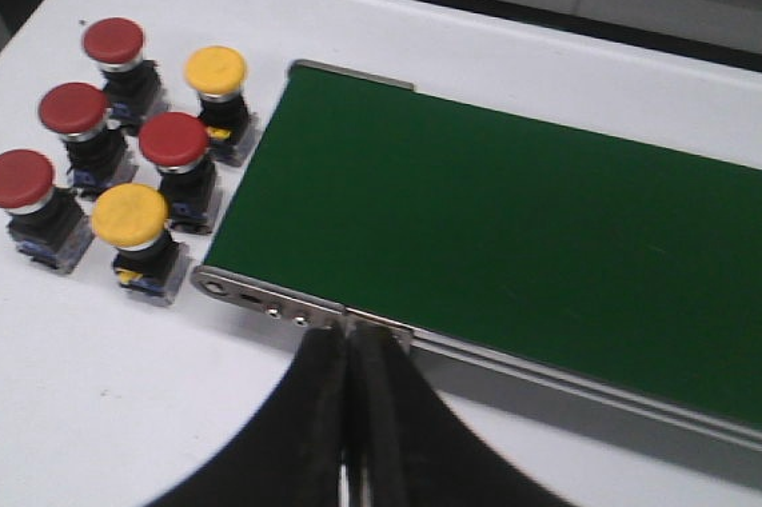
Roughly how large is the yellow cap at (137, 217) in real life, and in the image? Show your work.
Physical span ≈ 3.7 cm
Edges: (95, 205), (163, 225)
Apparent span = √((163 − 95)² + (225 − 205)²) = 71 px
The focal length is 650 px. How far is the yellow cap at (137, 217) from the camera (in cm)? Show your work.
Depth = focal length × physical span ÷ apparent span = 650 × 3.7 ÷ 71 = 33.9 cm
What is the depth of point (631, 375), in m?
0.300
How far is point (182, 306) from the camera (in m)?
0.388
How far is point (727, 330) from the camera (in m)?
0.314
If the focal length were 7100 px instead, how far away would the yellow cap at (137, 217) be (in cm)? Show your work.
Depth = focal length × physical span ÷ apparent span = 7100 × 3.7 ÷ 71 = 370.0 cm
